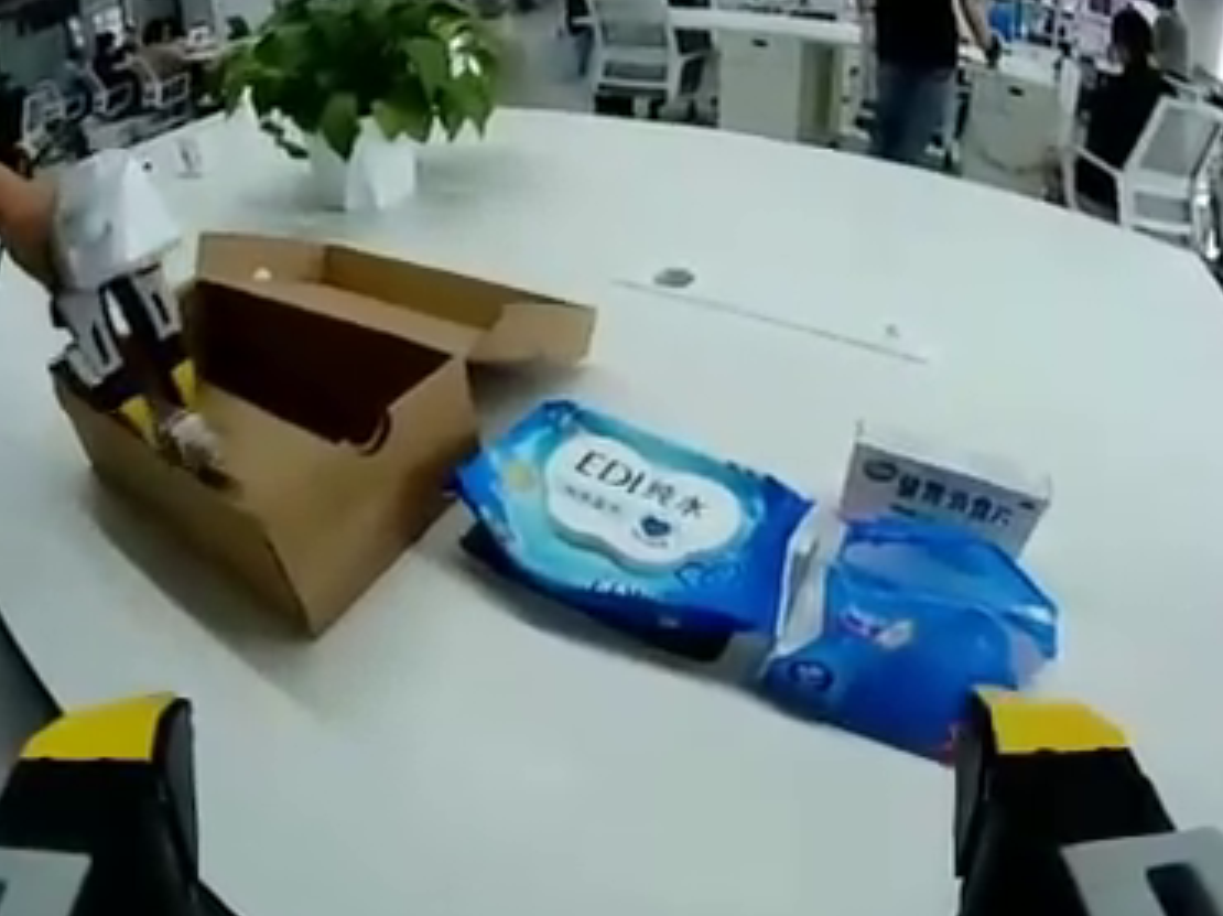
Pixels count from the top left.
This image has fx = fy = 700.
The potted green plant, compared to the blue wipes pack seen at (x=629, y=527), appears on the left side in the image.
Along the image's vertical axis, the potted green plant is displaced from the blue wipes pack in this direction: up.
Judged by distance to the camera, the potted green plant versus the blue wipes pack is farther.
